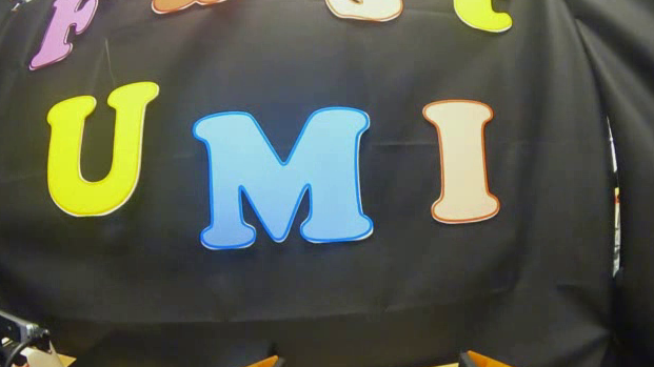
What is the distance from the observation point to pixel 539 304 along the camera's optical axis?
634 millimetres

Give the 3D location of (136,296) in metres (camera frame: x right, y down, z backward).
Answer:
(-0.425, 0.260, -0.612)

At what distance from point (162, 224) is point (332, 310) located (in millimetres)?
404

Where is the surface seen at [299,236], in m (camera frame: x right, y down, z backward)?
(-0.055, 0.116, -0.654)

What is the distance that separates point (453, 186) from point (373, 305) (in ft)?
1.09

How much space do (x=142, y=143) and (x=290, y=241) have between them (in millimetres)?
388

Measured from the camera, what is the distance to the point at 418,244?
66.5 cm

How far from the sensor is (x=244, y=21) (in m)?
0.65

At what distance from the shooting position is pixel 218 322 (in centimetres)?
62.8

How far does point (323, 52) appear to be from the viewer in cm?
66.7

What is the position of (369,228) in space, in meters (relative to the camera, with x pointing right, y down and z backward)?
(0.083, 0.102, -0.660)

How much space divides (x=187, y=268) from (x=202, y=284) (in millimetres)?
48

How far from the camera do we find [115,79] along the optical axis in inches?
24.31

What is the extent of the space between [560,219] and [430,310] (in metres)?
0.40

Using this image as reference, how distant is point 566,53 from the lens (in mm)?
662

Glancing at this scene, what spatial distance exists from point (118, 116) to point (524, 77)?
93.2cm

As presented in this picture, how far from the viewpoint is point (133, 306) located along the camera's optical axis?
1.999 feet

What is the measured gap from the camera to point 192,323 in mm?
619
